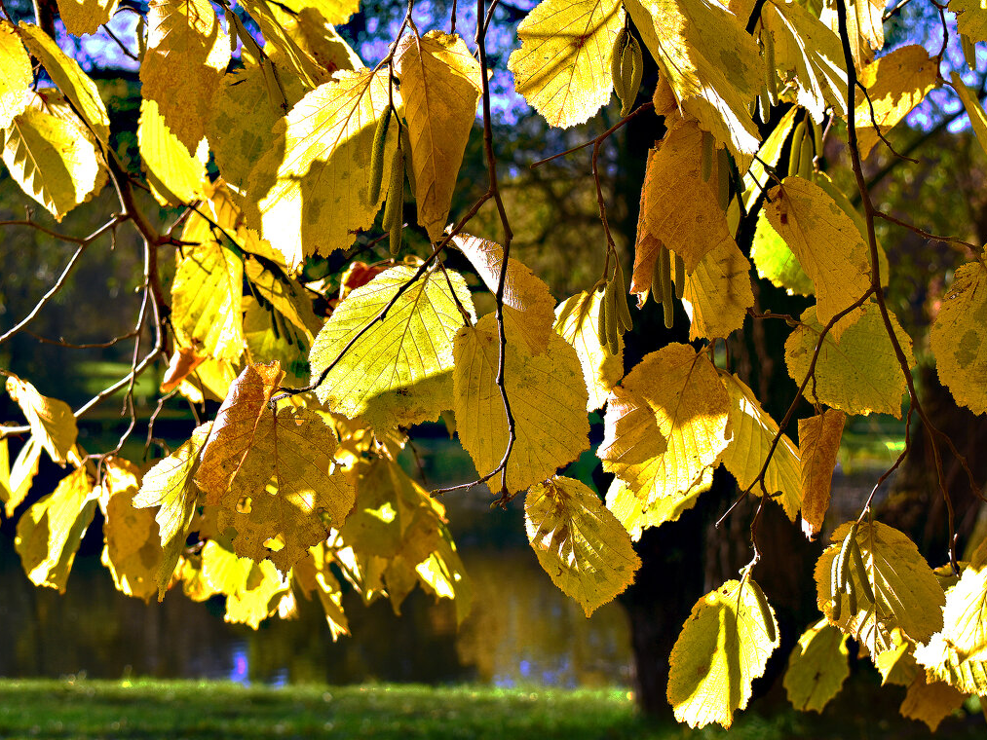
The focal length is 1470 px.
Input: The hanging seed pod at column 395, row 203 width? Roughly is fine.
Output: Width-wise, the hanging seed pod at column 395, row 203 comes in at 7 mm.
Input: What size is the hanging seed pod at column 395, row 203 along its longest edge? Roughly is fine.
Output: Judging from the image, the hanging seed pod at column 395, row 203 is about 42 mm long.
Input: What distance is the yellow autumn leaf at column 437, row 117 from the camera at? Roughly is fine.
Output: Seen from the camera, the yellow autumn leaf at column 437, row 117 lies at a depth of 518 mm.
